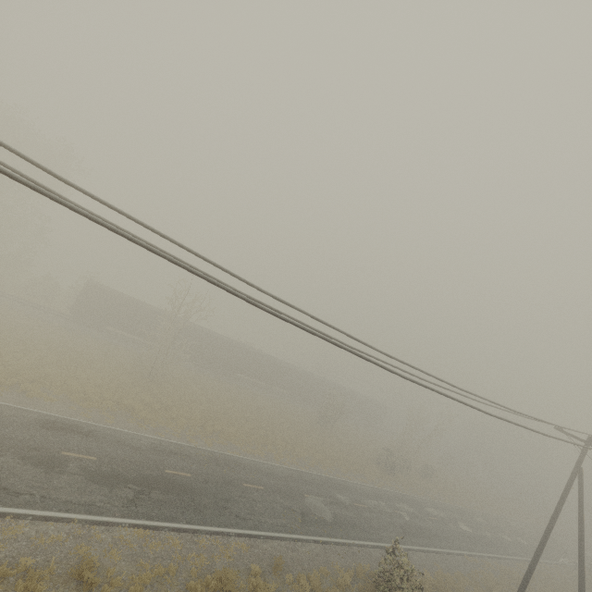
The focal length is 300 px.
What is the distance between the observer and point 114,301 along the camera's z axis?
34.3m

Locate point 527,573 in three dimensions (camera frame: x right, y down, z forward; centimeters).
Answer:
(1193, 1431, 1523)

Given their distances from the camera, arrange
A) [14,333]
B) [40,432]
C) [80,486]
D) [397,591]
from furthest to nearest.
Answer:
1. [14,333]
2. [40,432]
3. [397,591]
4. [80,486]

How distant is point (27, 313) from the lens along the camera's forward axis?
30.0 metres

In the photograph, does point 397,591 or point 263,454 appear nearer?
point 397,591

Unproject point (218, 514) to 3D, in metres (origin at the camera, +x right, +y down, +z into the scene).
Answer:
(-3.99, 11.30, 15.29)

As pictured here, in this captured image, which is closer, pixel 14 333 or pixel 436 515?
pixel 14 333

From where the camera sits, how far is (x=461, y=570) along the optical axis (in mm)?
21938

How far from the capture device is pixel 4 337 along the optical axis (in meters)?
22.8

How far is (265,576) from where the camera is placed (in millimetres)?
13258

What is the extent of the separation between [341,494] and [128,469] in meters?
16.8

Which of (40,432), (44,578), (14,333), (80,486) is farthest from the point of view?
(14,333)

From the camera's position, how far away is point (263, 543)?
15.1m

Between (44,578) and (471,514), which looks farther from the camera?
(471,514)

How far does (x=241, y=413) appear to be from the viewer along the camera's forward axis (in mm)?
31953

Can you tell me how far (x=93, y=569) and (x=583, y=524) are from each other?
70.1 feet

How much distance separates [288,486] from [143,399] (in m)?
13.5

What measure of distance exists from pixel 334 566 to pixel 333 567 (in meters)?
0.13

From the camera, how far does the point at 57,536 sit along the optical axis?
1059 centimetres
